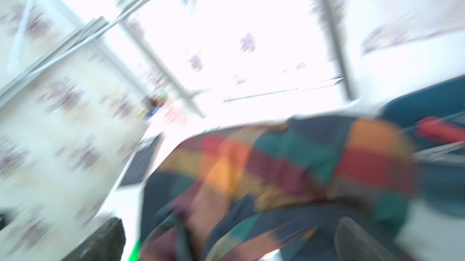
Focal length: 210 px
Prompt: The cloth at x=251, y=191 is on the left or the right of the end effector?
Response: With respect to the fingers, the cloth at x=251, y=191 is located on the right.

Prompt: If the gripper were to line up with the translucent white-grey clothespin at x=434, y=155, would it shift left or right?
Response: To grasp the translucent white-grey clothespin at x=434, y=155, the jaws have to slide right.

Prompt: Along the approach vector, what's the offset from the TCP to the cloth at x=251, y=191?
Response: The along-axis distance from the fingertips to the cloth at x=251, y=191 works out to 0.131 m.

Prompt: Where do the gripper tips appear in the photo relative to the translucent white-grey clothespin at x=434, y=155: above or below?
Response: In the photo, the gripper tips are below the translucent white-grey clothespin at x=434, y=155.

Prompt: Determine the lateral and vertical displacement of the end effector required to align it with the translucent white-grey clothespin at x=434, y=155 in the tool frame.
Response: The in-plane displacement from the gripper axis to the translucent white-grey clothespin at x=434, y=155 amounts to 0.295 m to the right and 0.104 m down.

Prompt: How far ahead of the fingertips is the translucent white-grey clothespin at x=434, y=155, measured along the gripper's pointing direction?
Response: The along-axis distance from the fingertips to the translucent white-grey clothespin at x=434, y=155 works out to 0.185 m.

